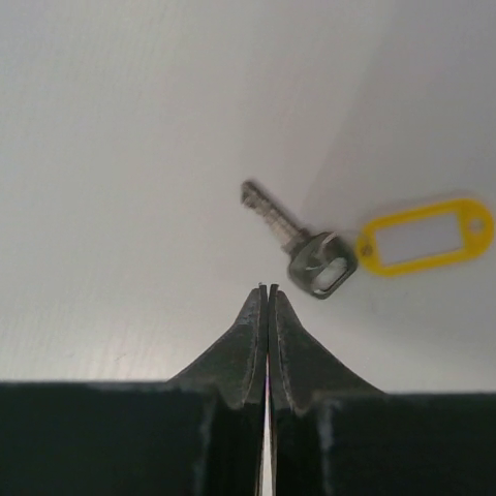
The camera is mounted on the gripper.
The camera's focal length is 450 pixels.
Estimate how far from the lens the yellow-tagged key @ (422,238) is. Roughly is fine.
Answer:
16 centimetres
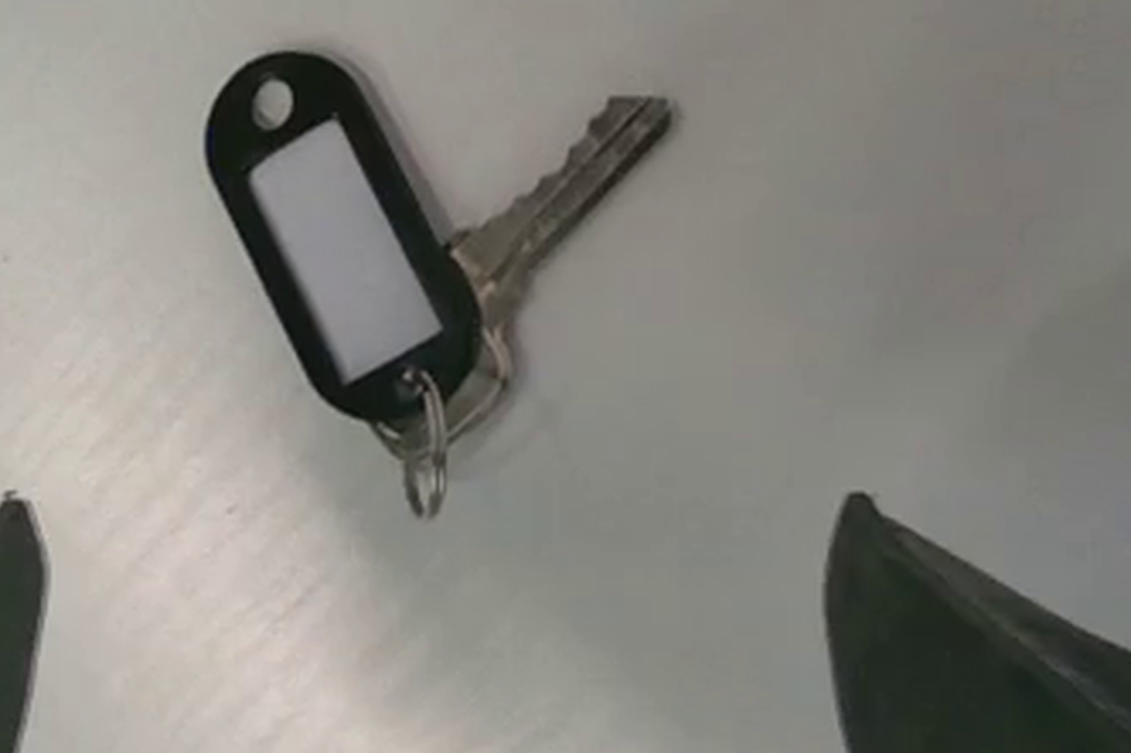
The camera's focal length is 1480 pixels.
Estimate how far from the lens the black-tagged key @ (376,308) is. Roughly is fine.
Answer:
18 centimetres
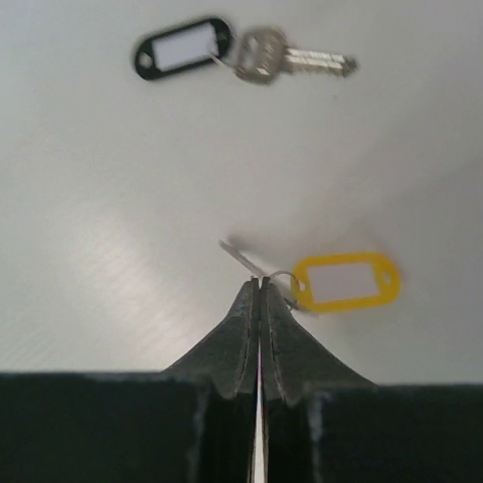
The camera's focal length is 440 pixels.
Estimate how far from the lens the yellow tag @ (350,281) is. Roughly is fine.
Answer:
18 centimetres
